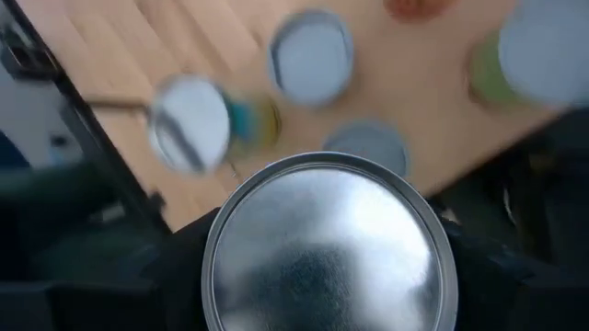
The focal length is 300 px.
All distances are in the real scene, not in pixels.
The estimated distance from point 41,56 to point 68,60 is 30 millimeters.
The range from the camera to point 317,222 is 91 millimeters.
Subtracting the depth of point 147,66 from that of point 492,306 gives -307 millimeters.
